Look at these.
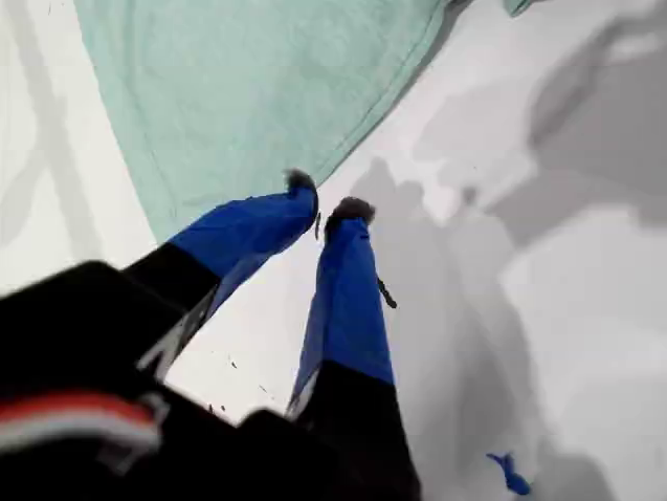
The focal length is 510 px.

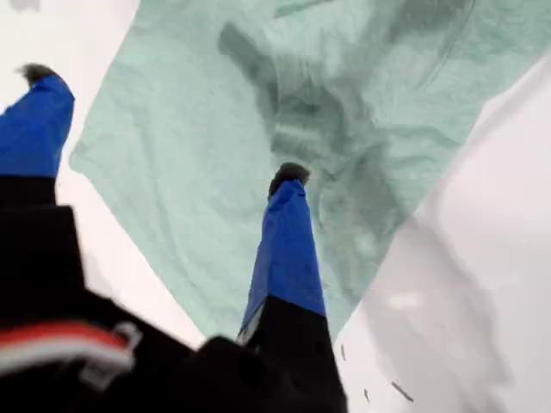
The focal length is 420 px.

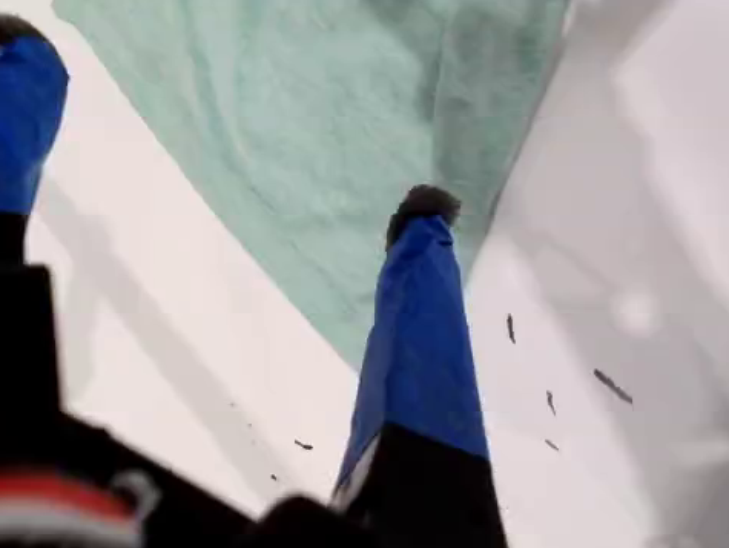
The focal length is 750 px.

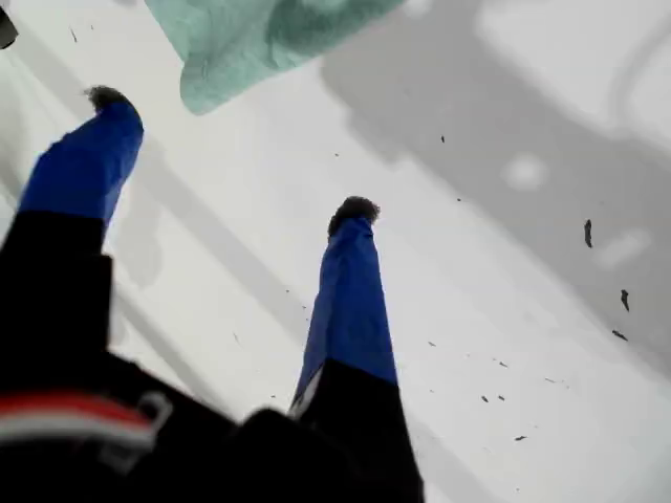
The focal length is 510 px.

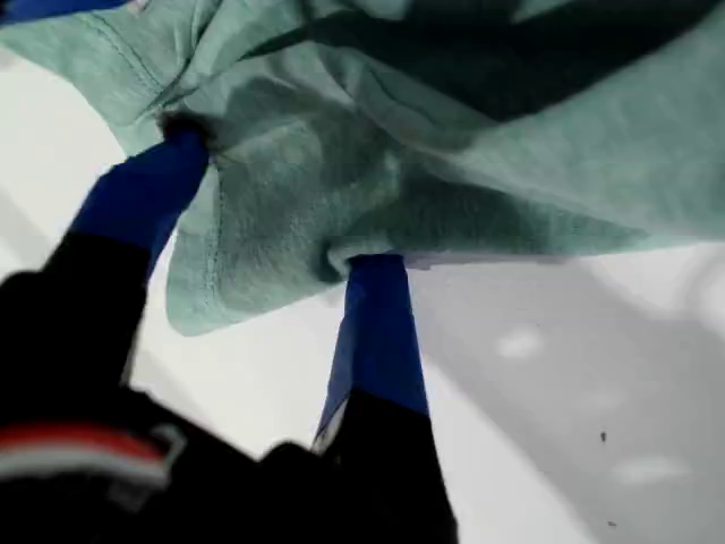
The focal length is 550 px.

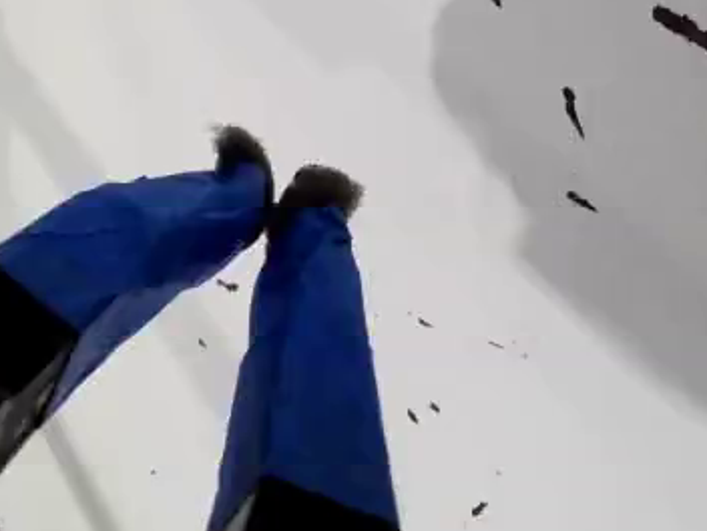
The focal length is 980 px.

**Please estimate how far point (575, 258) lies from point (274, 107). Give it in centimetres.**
8.4cm.

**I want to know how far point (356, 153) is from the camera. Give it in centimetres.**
21.6cm.

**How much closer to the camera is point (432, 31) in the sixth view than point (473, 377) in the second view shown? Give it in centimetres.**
8.1cm.

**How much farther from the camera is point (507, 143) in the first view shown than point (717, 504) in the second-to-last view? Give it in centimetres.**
2.7cm.

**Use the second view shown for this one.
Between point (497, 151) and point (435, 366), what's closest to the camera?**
Point (497, 151).

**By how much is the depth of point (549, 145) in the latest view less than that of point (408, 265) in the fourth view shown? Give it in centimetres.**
7.4cm.

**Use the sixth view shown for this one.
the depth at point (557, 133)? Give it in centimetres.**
17.8cm.

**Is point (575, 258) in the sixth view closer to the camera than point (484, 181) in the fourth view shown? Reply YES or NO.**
YES.

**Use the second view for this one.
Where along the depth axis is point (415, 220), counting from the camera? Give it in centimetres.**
25.2cm.

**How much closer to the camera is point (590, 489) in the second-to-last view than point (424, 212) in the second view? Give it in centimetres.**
8.3cm.

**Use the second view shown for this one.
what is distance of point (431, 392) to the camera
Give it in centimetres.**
28.9cm.

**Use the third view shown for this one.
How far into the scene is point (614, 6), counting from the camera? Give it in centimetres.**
23.5cm.

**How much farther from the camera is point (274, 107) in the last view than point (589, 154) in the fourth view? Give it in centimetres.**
3.9cm.

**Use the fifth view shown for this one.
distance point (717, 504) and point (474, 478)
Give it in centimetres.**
6.7cm.

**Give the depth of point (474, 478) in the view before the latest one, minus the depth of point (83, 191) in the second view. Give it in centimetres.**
-18.9cm.

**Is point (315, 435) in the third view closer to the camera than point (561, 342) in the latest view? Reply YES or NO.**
NO.

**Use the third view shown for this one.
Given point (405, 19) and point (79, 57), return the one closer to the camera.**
Point (405, 19).

